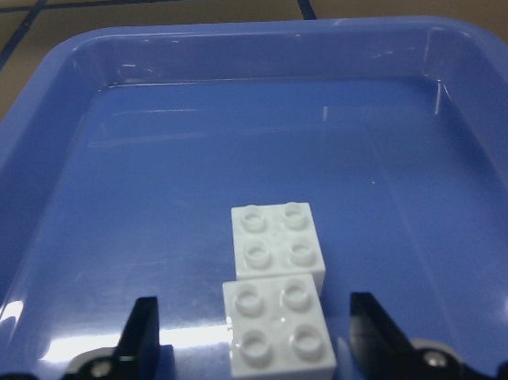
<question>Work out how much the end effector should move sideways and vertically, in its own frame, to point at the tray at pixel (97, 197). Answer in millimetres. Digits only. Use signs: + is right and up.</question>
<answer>(-74, 34)</answer>
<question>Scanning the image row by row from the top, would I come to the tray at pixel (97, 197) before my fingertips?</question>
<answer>yes</answer>
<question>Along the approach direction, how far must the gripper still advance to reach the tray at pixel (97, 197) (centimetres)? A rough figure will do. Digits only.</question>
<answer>5</answer>
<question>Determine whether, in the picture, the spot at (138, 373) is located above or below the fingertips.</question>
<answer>below</answer>
